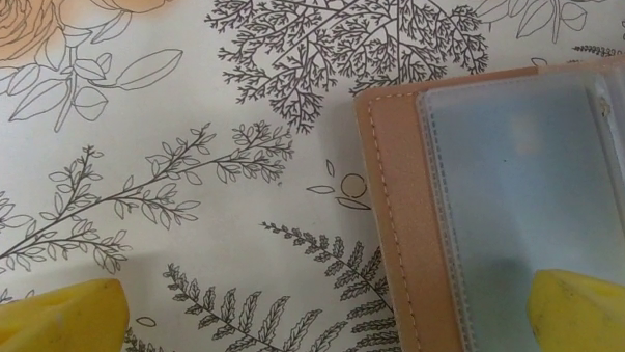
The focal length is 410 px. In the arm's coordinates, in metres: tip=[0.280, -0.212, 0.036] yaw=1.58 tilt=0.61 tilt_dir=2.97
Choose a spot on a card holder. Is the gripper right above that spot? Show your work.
Card holder: pixel (530, 161)
Going straight down, the gripper lands at: (317, 279)
Offset right in the image ≈ 0.061 m
Offset up in the image ≈ 0.032 m
Image right, in the arm's axes = (cos(yaw), sin(yaw)) = (cos(1.58), sin(1.58)) = (-0.009, 1.000)
Image up, in the arm's axes = (-sin(yaw), cos(yaw)) = (-1.000, -0.009)
Move = offset right · image right + offset up · image up = 0.061 · (-0.009, 1.000) + 0.032 · (-1.000, -0.009) = (-0.033, 0.061) m
Goal = tip + move = (0.280, -0.212) + (-0.033, 0.061) = (0.247, -0.151) m
Length of the move = √((-0.033)² + 0.061²) = 0.069 m
Lined up (within 0.02 m)? 0.069 ≥ 0.02, so no
